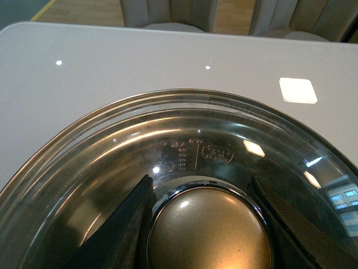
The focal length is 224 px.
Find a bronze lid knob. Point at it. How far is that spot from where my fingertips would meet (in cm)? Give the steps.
Where the fingertips would meet: at (198, 184), depth ≈ 10.2 cm
Bronze lid knob: at (210, 231), depth ≈ 7.6 cm
Forward = object depth - fingertip depth = 7.6 - 10.2 = -2.6 cm
Right of the fingertips ≈ 0.2 cm
Down from the fingertips ≈ 1.1 cm
Total distance = sqrt(forward^2 + right^2 + down^2) = sqrt((-2.6)^2 + 0.2^2 + 1.1^2) = 2.8 cm
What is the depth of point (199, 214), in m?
0.08
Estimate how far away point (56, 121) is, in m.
0.38
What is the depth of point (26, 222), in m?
0.13
